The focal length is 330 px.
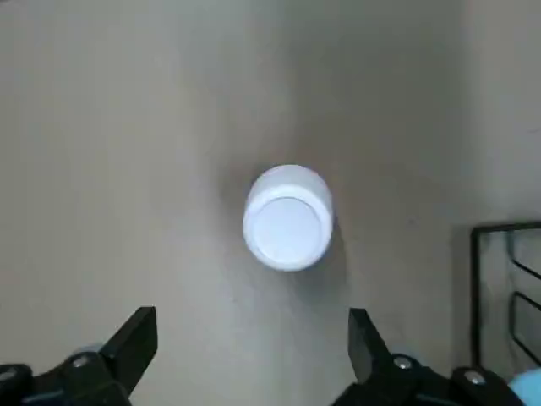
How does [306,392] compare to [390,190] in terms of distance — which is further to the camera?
[306,392]

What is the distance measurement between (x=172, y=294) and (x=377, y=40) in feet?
0.93

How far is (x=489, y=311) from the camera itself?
28.8 centimetres

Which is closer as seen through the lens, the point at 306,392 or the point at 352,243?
the point at 352,243

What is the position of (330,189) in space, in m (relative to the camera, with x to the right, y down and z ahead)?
(0.051, -0.016, 0.283)

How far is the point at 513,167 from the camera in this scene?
0.880 ft

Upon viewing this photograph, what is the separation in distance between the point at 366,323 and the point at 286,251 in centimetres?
9.2

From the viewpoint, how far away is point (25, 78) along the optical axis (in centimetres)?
28.7

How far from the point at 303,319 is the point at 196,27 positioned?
271mm

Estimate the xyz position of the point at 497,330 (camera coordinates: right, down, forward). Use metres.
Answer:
(0.202, 0.110, 0.290)

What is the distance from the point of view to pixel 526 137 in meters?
0.26

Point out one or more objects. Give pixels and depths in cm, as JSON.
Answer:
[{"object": "cup holder", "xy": [476, 296], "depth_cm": 28.7}]

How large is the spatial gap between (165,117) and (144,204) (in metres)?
0.08

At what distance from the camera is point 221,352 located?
31.5 centimetres

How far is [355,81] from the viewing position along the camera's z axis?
0.27m

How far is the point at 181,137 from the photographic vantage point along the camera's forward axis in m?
0.28

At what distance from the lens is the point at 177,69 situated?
0.28 meters
